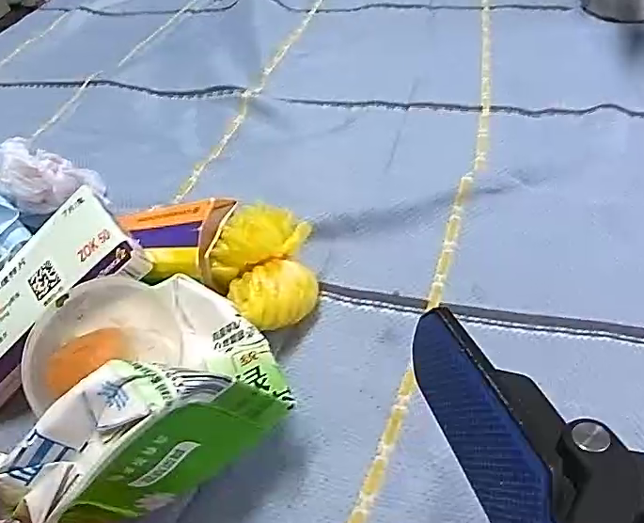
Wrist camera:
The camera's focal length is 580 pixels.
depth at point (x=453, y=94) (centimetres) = 35
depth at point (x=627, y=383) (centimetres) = 20
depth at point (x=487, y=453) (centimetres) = 9
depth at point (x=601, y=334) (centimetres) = 21
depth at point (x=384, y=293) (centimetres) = 25
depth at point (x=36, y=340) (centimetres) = 18
